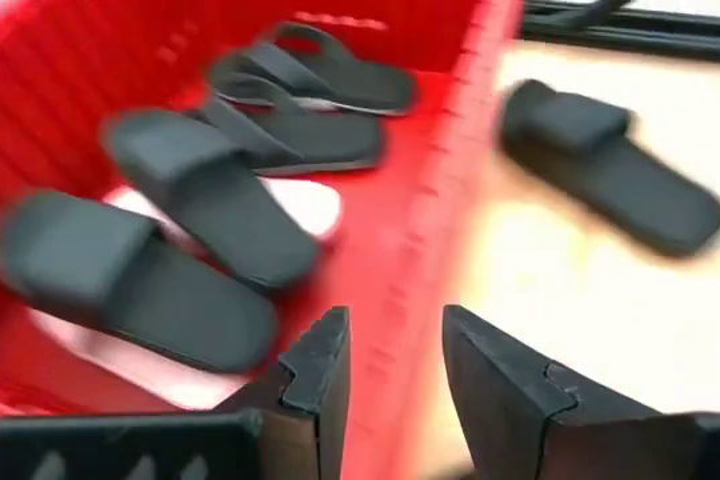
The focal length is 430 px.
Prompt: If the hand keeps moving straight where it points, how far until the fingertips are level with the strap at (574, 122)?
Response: Estimated 0.340m.

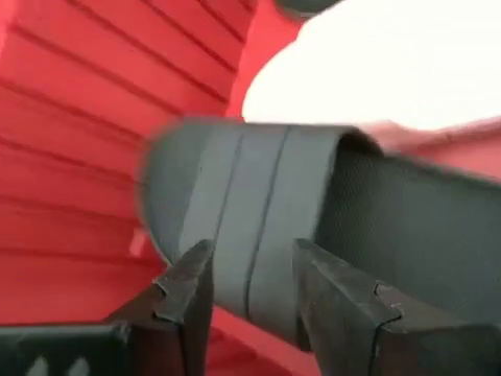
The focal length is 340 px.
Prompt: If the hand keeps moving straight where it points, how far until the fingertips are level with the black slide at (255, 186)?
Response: Estimated 0.037m.

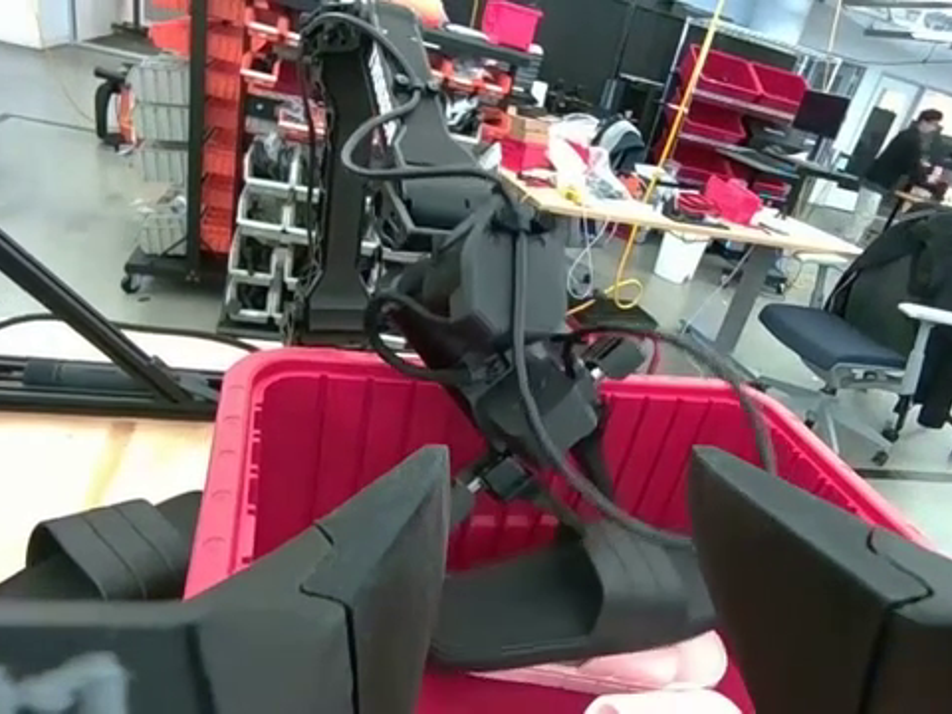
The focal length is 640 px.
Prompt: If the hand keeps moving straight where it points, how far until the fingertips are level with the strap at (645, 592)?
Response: Estimated 0.250m.

